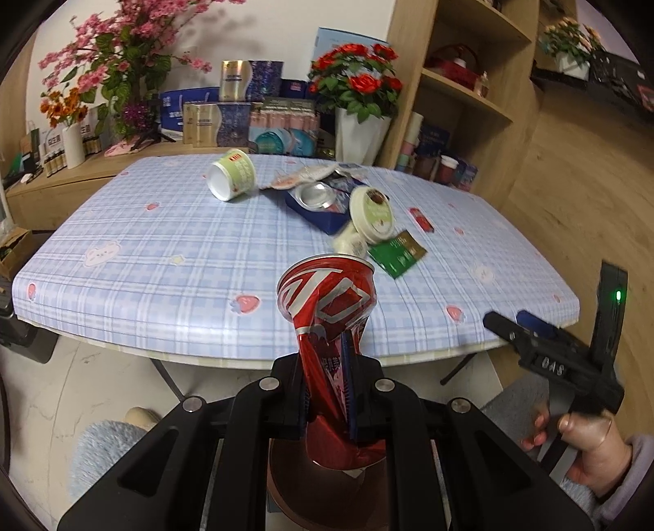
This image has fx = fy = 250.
[INFO] Euclidean distance point (x=198, y=185) to point (x=507, y=138) (centimetres): 99
[INFO] depth reading for the crushed red soda can (centimetres): 12
[INFO] blue box position in the image: (x=323, y=208)
[INFO] tipped cup position in the image: (x=233, y=176)
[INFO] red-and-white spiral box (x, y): no red-and-white spiral box in view
